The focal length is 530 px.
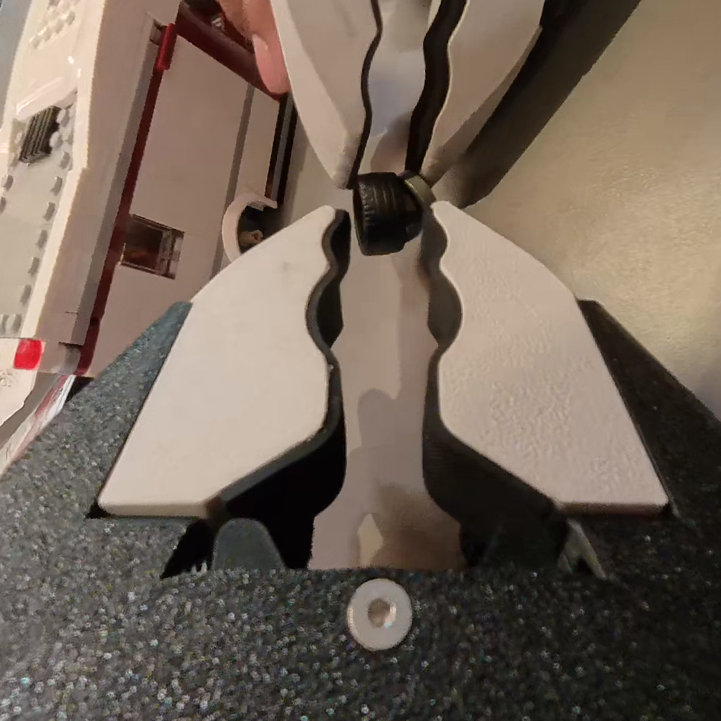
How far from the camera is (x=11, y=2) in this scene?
1.702 ft

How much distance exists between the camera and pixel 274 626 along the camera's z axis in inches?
2.18

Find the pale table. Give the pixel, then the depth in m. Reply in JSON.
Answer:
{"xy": [712, 235], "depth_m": 0.113}

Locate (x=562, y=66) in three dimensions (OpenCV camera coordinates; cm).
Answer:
(5.9, -8.5, 13.7)

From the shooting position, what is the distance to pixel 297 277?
99 mm

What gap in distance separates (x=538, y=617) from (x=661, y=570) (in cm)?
1.7

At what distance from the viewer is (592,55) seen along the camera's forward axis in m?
0.13

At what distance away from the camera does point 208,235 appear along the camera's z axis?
0.587ft

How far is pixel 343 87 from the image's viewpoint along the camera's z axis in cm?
12.0

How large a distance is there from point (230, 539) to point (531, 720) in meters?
0.03

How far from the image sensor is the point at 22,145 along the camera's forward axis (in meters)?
0.17

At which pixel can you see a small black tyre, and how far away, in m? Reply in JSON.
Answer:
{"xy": [382, 211], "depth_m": 0.135}

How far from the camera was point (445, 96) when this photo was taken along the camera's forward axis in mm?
126

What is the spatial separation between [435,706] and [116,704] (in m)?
0.03

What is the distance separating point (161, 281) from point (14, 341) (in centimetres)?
4.0

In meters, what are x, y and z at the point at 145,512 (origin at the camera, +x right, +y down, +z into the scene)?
(-0.025, 0.016, 0.069)
